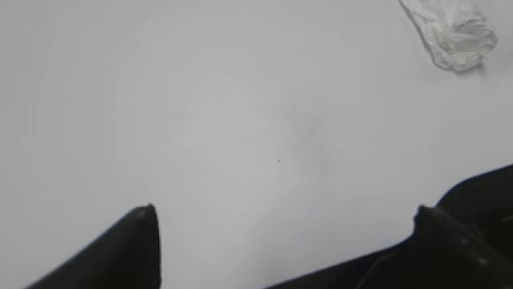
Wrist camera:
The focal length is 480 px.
Distance and direction, both horizontal and vertical, from the gripper's aim to the tissue at [456, 35]? No need to be exact.
Answer:
12 centimetres right and 1 centimetre up.
